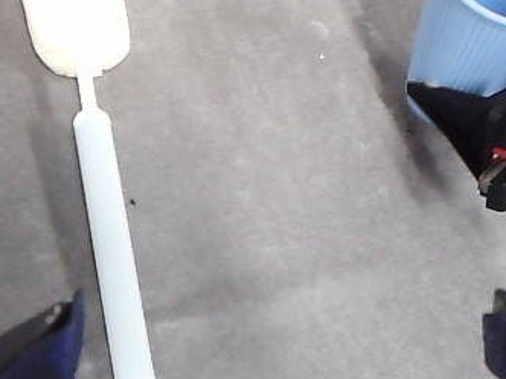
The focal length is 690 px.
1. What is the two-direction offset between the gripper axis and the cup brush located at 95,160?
In the gripper frame, pointing the fingers straight at the cup brush located at 95,160 calls for a shift of 10.1 cm to the left and 4.7 cm down.
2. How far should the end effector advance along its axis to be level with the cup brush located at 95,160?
Approximately 23.4 cm.
